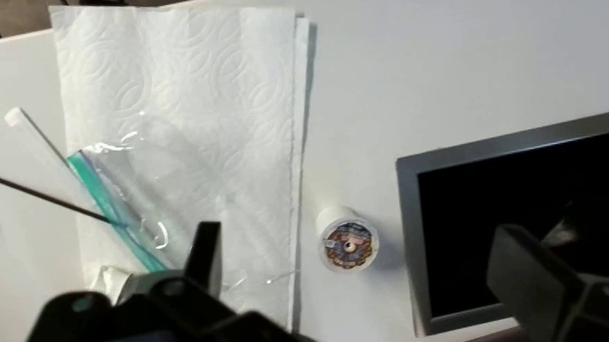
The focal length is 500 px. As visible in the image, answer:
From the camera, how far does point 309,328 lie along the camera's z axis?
1.554 feet

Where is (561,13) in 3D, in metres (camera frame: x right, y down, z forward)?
(0.202, -0.125, 0.421)

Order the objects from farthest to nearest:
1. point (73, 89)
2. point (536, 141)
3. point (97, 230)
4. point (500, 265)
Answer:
point (536, 141) → point (97, 230) → point (73, 89) → point (500, 265)

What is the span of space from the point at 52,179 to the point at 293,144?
0.196m

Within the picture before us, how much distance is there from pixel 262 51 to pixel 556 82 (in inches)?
9.70

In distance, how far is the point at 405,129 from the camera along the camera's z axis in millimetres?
429

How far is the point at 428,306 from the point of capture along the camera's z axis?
0.485m

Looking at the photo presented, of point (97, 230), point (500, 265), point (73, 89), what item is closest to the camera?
point (500, 265)

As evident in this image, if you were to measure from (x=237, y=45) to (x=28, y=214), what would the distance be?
217 mm

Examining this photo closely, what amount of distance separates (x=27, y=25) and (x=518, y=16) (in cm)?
108.5

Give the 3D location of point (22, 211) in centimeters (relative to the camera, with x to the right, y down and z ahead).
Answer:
(-22.9, 3.3, 38.9)

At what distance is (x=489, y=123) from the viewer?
439mm

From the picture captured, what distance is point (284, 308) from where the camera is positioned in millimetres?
457

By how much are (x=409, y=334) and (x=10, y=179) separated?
0.385 metres

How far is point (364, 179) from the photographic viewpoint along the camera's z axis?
0.436 m

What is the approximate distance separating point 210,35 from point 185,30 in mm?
19

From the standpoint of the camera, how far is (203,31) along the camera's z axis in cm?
37.2

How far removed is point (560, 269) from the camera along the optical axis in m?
0.133

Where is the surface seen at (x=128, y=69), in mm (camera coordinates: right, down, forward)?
(-133, -77, 370)

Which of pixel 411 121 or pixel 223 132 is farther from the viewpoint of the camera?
pixel 411 121

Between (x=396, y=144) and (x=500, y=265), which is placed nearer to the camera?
(x=500, y=265)

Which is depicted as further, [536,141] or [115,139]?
[536,141]

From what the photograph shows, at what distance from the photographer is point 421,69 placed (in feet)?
1.363
